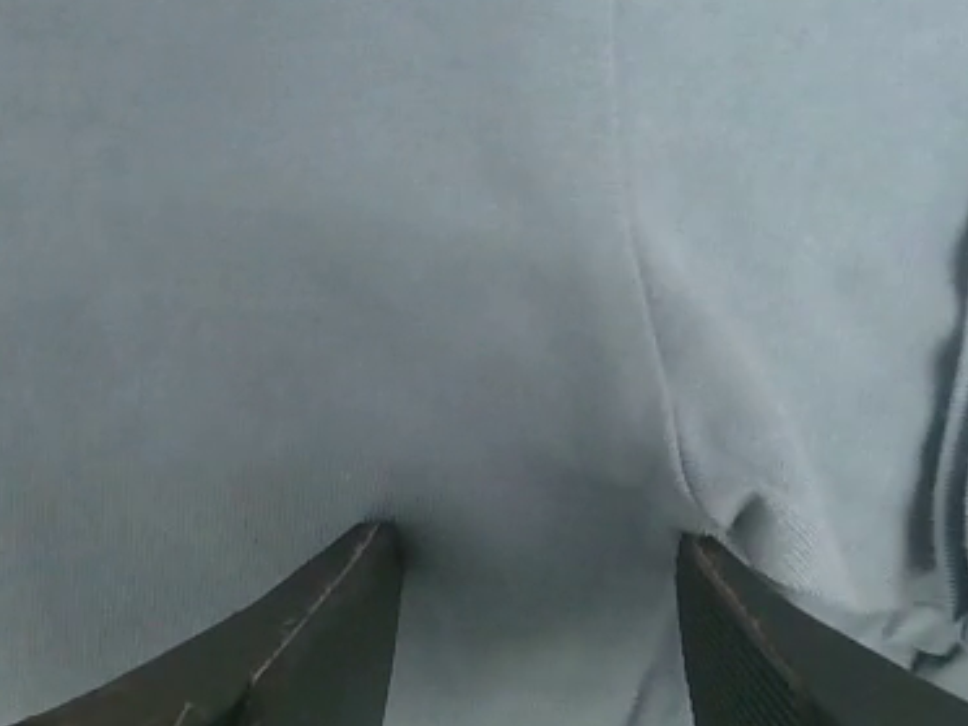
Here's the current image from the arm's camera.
1. Project the fingertip-to-cloth seen at (857, 191) vector onto the approach axis: how long is it (centimetres)? Just the number.
4.4
2. need to line the fingers up with the cloth seen at (857, 191), which way, left or right?
right
